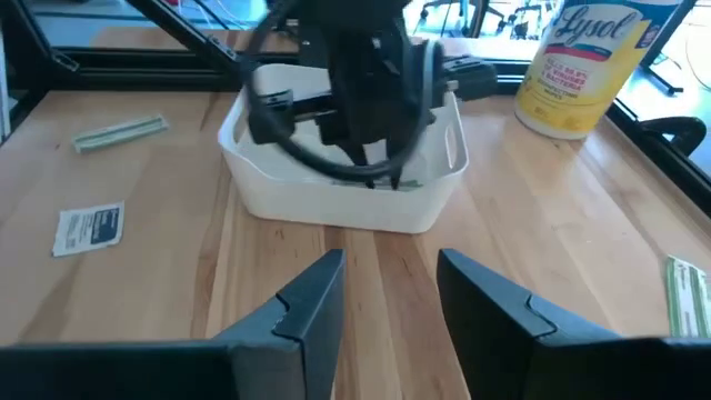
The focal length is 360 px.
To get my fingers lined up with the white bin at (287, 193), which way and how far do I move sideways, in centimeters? 7.2 centimeters to the left
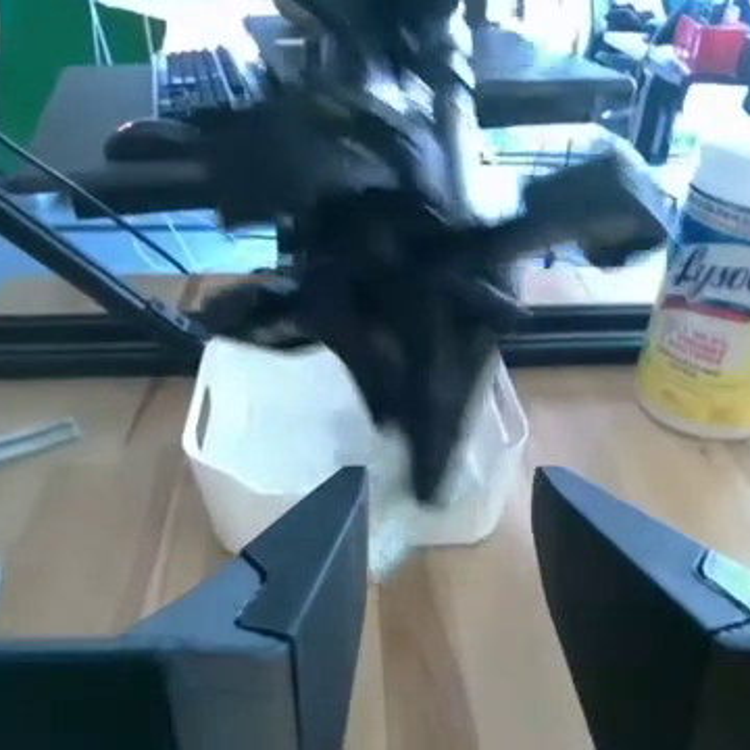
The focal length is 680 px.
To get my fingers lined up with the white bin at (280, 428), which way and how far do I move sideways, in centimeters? 9.7 centimeters to the left
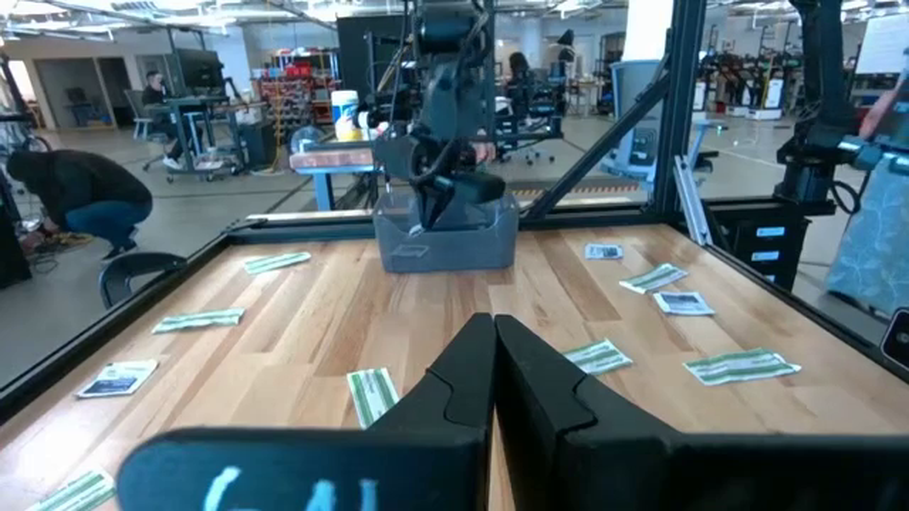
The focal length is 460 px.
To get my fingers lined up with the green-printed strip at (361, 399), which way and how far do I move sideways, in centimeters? 9.1 centimeters to the left
